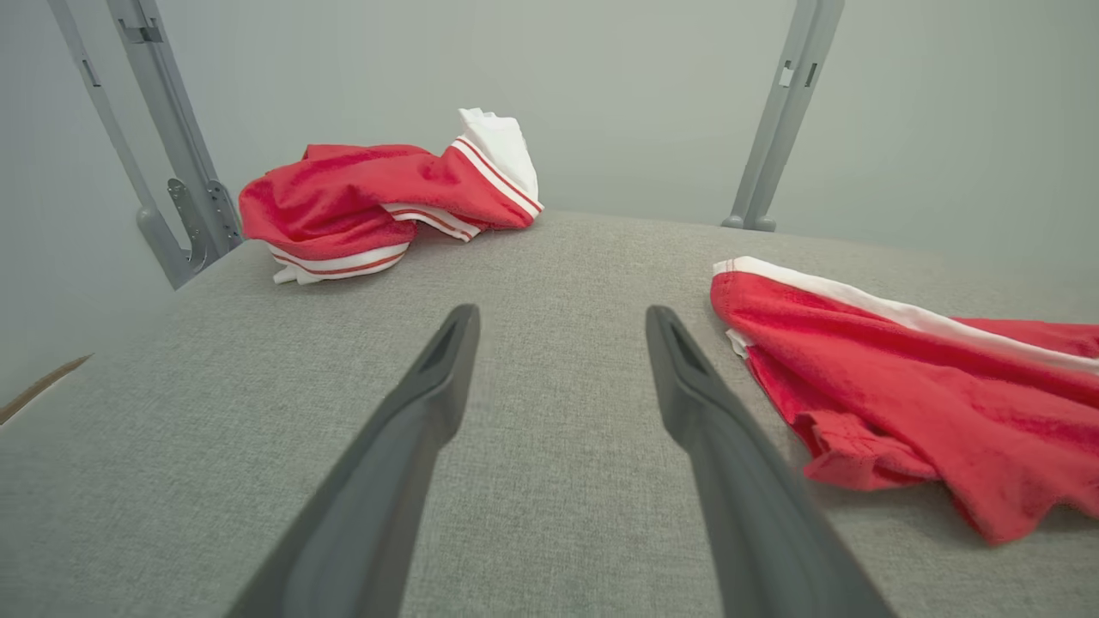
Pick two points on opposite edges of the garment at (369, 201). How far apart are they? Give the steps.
Actual size ≈ 23.2 cm
Edge pixels: (244, 232), (532, 163)
Apparent size = sqrt((532 - 244)^2 + (232 - 163)^2) = 296 px
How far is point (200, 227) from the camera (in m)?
0.69
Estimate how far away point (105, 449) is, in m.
0.18
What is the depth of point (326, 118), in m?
0.63
